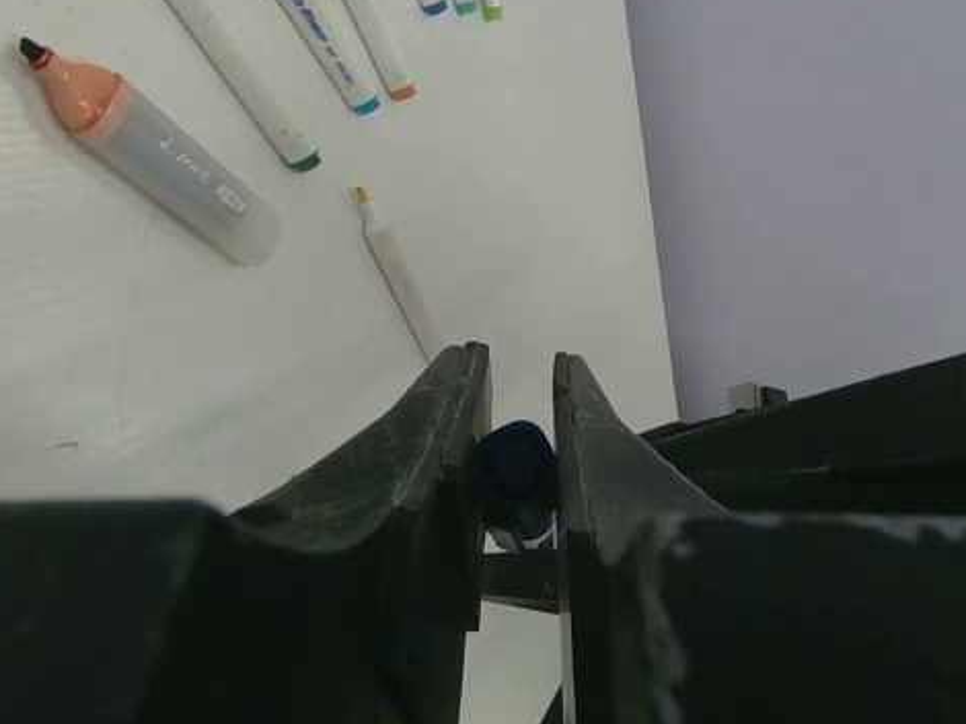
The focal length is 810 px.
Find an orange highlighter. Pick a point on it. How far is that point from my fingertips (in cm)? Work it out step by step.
Where the fingertips would meet: pixel (522, 364), depth ≈ 15.0 cm
Orange highlighter: pixel (97, 105), depth ≈ 23.0 cm
Forward = object depth - fingertip depth = 23.0 - 15.0 = 8.0 cm
Right of the fingertips ≈ -12.5 cm
Down from the fingertips ≈ -6.5 cm
Total distance = sqrt(forward^2 + right^2 + down^2) = sqrt(8.0^2 + (-12.5)^2 + (-6.5)^2) = 16.2 cm
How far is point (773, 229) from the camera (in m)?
0.767
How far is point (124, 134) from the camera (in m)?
0.237
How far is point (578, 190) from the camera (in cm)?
59.0
